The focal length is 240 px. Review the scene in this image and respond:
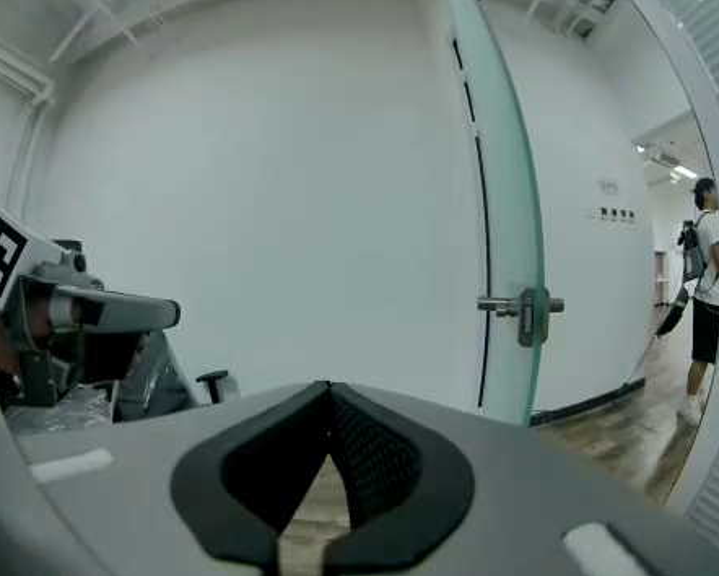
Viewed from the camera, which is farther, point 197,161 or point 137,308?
point 197,161

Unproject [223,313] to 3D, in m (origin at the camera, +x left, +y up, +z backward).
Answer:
(0.716, -0.144, -1.183)

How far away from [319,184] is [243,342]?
91.0 cm

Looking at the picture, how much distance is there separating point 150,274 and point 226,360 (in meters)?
0.71

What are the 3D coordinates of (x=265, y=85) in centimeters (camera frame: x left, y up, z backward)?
(52.9, 119.0, -110.0)

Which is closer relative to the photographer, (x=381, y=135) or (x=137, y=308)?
(x=137, y=308)

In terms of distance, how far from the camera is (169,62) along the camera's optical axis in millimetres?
1062

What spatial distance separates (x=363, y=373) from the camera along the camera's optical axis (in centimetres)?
120.5

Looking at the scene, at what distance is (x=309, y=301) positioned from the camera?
46.45 inches

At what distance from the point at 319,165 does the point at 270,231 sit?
422mm

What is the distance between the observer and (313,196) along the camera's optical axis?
1144 mm

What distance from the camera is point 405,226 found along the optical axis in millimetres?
1143

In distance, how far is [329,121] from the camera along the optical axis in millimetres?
1119

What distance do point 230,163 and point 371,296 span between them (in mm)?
1052

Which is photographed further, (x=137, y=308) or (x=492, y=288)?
(x=492, y=288)

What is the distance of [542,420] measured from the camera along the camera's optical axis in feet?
4.34

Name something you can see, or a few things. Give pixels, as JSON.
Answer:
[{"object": "person", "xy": [703, 285]}]

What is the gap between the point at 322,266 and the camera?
1.17 metres
